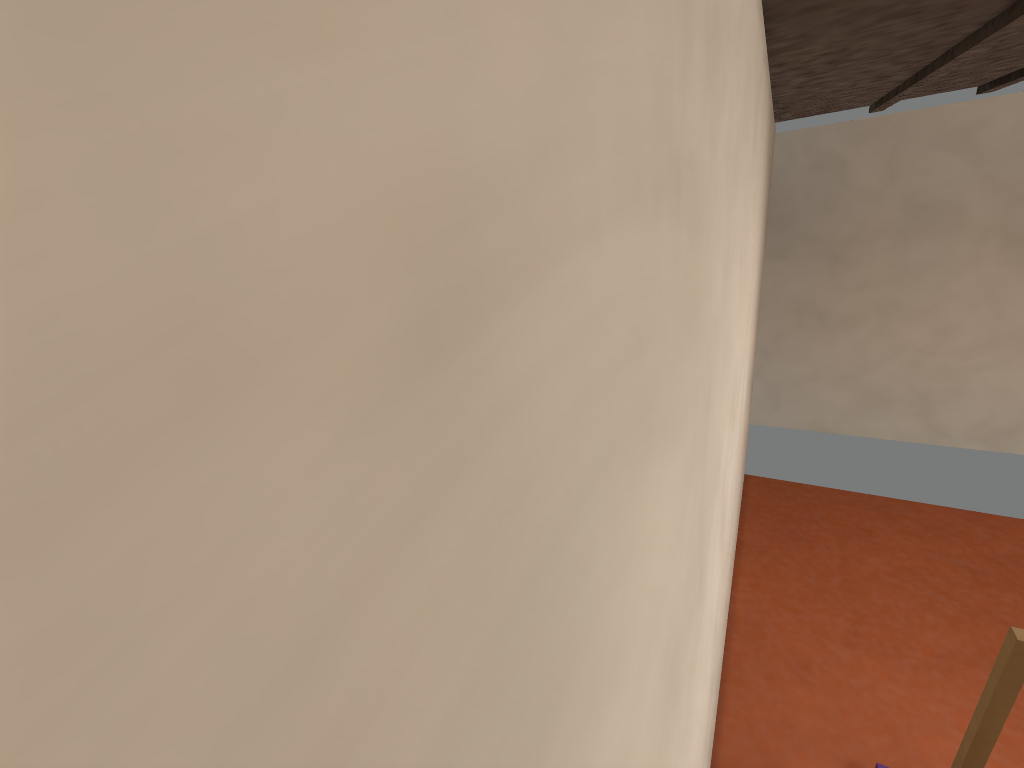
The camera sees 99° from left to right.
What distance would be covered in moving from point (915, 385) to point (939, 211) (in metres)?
1.375

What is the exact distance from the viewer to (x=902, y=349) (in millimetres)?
3623

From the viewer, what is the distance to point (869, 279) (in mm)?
3551

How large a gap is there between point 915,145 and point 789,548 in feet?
9.800

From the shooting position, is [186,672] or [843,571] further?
[843,571]

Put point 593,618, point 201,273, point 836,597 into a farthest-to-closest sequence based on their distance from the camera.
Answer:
point 836,597 > point 593,618 > point 201,273

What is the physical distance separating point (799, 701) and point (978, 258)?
335.3cm

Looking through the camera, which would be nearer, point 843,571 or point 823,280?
point 843,571

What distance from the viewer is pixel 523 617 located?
11.3 cm

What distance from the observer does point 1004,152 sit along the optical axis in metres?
2.952

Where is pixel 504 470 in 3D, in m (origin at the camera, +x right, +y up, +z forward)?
(-0.002, -0.019, 0.098)

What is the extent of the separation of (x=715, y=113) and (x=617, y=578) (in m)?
0.353

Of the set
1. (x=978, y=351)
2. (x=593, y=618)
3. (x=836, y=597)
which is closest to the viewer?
(x=593, y=618)

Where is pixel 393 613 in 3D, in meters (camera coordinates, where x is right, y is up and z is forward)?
(-0.019, -0.036, 0.070)

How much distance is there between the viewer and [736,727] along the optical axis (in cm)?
201.9

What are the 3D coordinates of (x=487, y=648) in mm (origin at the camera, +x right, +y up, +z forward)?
(-5, -59, 98)

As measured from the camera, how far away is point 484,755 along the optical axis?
0.330 ft

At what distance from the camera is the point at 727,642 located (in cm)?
239.3

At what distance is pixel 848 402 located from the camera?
3.957 meters

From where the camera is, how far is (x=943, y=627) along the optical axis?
232.5 centimetres

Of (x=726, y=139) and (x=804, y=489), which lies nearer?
(x=726, y=139)

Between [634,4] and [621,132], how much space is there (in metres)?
0.044

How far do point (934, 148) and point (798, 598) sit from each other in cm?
323.3
